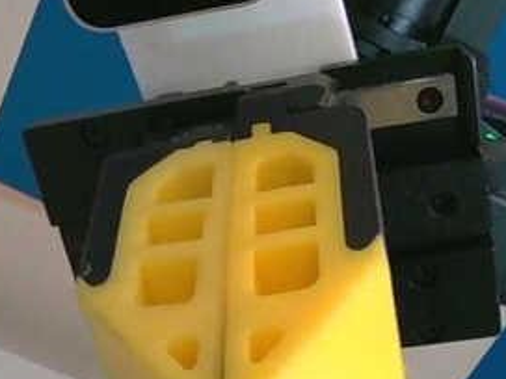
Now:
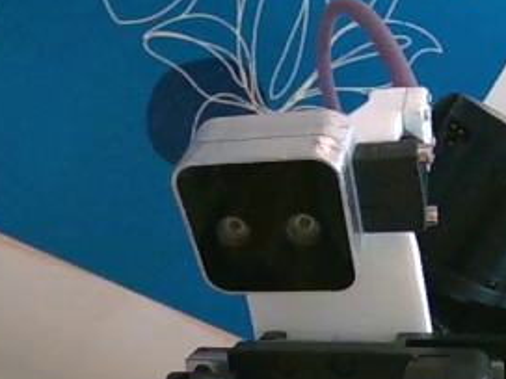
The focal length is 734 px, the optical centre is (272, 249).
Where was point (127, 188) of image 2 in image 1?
hidden
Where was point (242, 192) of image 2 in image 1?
moved
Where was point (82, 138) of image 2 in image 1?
hidden
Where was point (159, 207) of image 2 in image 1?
hidden
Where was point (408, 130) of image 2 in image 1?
moved
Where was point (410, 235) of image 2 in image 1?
moved
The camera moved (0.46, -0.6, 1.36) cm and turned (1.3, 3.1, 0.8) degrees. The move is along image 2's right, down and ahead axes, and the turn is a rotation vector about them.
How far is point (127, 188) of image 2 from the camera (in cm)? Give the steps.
In image 1: hidden, so can't triangulate
Depth ~ 67.4 cm
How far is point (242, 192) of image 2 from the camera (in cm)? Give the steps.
In image 1: it moved, so can't triangulate
Depth ~ 17.6 cm
